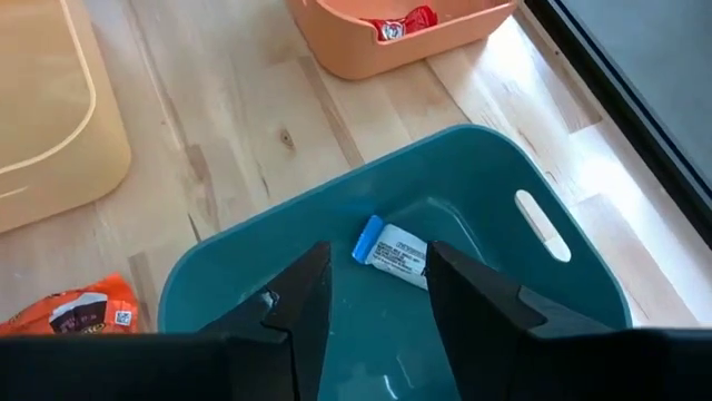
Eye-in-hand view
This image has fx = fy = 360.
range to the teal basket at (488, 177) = 224 mm
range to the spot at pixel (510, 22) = 345 mm
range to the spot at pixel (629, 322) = 175 mm
